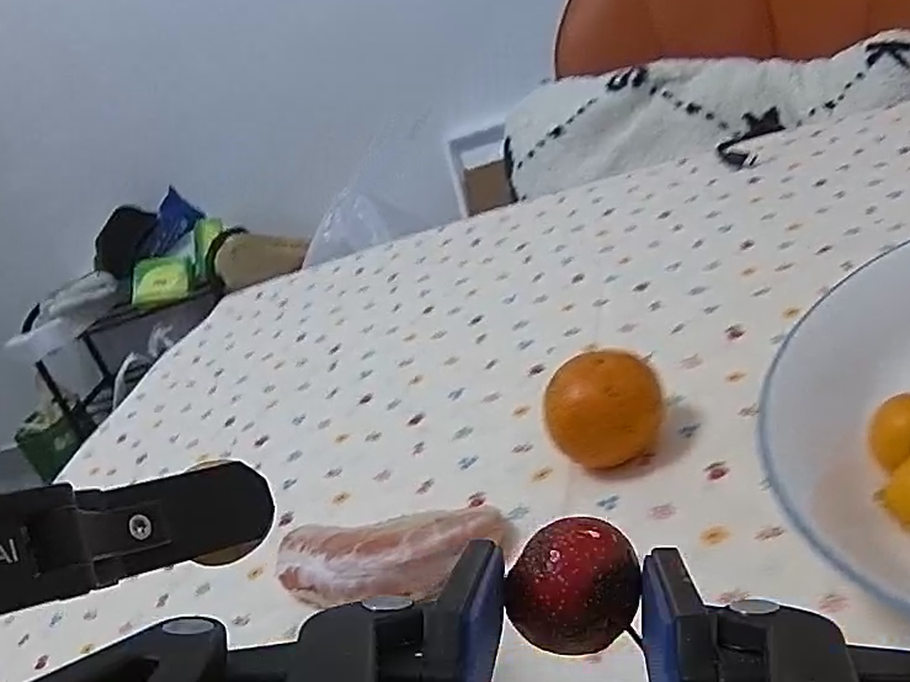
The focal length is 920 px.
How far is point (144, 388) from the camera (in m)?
0.551
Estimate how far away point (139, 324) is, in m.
1.965
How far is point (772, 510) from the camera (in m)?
0.270
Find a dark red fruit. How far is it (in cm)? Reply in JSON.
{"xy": [571, 586], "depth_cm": 12.6}
